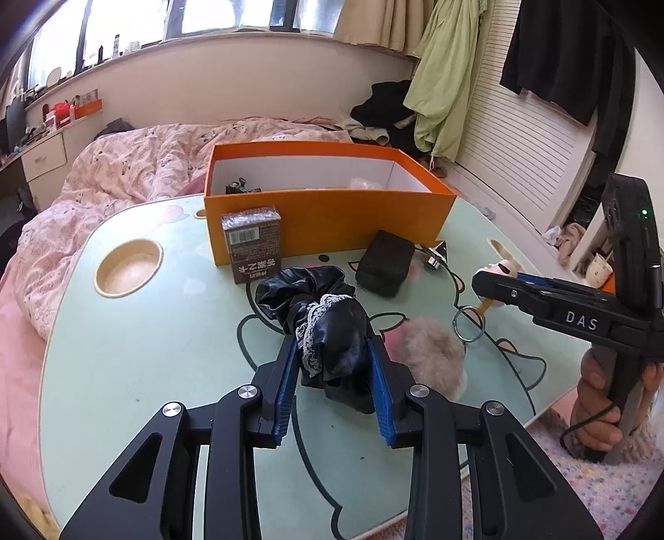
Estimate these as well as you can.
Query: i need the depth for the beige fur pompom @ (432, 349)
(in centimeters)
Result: Estimated at 14.3cm.
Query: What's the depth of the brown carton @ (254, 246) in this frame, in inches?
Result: It's roughly 6.8in from the lens.
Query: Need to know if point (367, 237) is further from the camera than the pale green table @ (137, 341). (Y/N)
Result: Y
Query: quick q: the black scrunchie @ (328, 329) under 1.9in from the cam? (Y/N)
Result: N
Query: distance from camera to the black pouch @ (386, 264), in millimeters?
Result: Looks like 196mm.
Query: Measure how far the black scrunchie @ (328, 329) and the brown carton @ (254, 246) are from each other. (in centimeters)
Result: Around 9.6cm, point to point.
